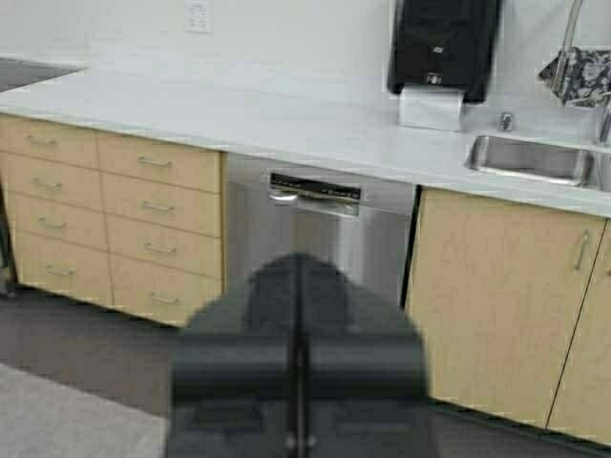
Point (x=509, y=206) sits 1.521m from the camera.
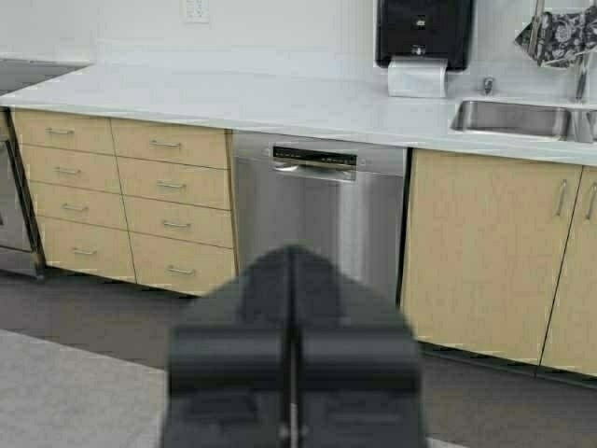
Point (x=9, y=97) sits 2.129m from the camera.
